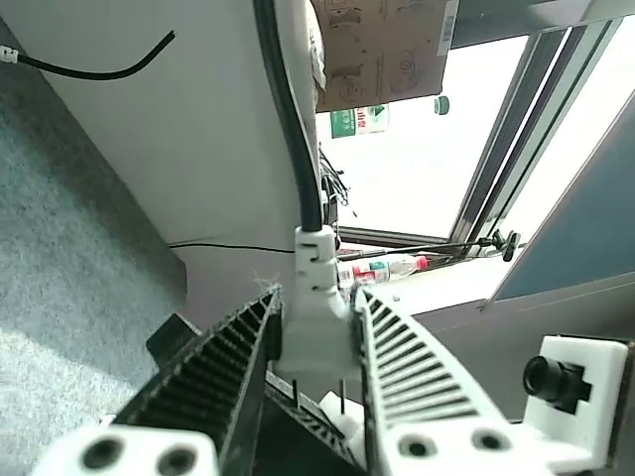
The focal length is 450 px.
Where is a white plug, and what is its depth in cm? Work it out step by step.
Pixel: (318, 344)
Edge pixels: (317, 232), (317, 373)
Size in pixels = 373 - 232 = 141 px
Real size: about 3.7 cm
Distance = focal length * real size / size in pixels = 450 * 3.7 / 141 = 11.8 cm
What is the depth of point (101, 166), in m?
0.542
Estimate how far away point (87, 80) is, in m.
0.468
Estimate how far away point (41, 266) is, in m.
0.369
